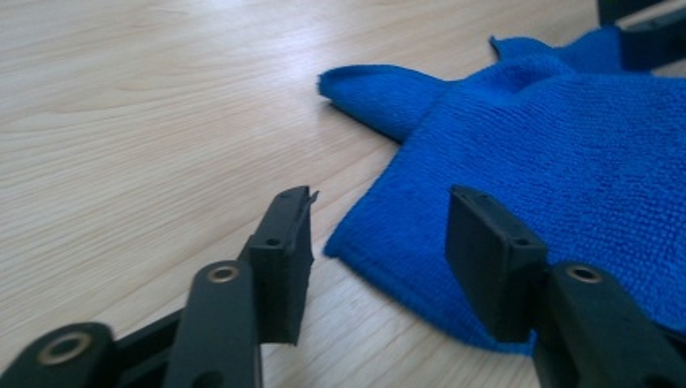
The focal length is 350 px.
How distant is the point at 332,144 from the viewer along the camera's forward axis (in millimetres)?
161

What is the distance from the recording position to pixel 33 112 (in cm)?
15.6

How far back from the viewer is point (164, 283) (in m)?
0.118

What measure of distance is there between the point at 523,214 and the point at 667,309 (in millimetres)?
44

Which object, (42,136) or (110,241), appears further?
(42,136)

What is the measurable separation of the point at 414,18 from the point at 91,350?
245mm

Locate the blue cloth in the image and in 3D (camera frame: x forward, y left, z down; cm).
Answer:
(549,146), at (14.3, -8.4, -2.0)

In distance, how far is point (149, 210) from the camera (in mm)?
133

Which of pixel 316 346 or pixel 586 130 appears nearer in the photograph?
pixel 316 346

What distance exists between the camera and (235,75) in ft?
0.602

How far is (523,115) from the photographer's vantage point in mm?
149

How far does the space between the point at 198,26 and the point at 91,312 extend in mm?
167

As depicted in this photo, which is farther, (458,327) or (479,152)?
(479,152)

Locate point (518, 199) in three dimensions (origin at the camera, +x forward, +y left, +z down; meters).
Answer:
(0.125, -0.063, 0.002)

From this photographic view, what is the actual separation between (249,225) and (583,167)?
0.131m

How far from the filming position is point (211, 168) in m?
0.147

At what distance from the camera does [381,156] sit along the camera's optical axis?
6.27 inches

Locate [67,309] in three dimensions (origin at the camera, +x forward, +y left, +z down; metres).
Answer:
(0.111, 0.088, 0.037)
